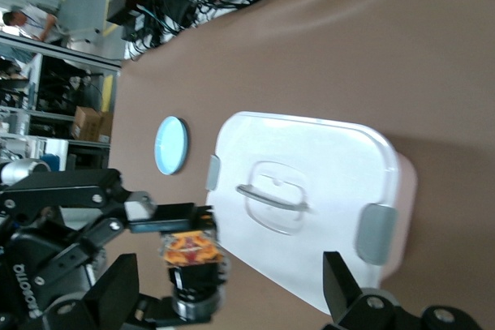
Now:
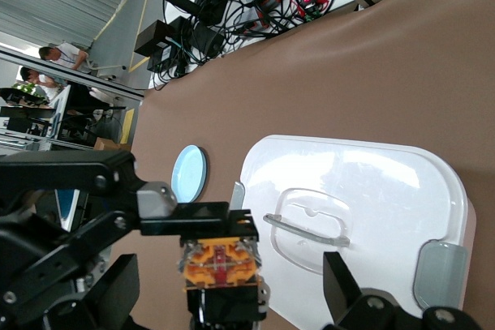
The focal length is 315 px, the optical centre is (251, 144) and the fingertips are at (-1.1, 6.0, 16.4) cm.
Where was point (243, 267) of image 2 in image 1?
[206, 250]
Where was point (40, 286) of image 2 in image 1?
[61, 272]
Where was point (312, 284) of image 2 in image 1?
[278, 242]
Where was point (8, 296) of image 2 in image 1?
[38, 280]
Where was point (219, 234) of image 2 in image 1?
[187, 229]
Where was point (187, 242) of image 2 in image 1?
[164, 235]
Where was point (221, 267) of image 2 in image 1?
[191, 251]
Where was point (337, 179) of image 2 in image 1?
[298, 153]
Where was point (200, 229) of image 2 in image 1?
[173, 226]
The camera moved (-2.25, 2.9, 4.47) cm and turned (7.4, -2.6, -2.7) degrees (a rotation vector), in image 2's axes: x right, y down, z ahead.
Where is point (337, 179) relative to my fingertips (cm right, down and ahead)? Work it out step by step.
Same point in image 1: (298, 153)
Lens distortion: small
Without the rotation = (298, 153) rotated by (-7.4, 2.6, 2.7) degrees = (312, 197)
Disparity in x = 312 - 337 = -25 px
Pixels from centre = 312 - 251 = 61 px
Depth = (focal length * move right - pixels from centre * move ahead) / disparity = (315 * (-2.25) - 61 * 4.47) / (-25) = (-708.75 - 272.67) / (-25) = -981.42 / (-25) = 39.3 cm
Right of the camera ~ 10.9 cm
Down from the camera ~ 4.5 cm
From the fingertips = (right, down, depth) - fingertips = (10.9, 4.5, 39.3) - (-1.1, 6.0, 16.4) = (12.0, -1.5, 22.9) cm
Between the fingers? no
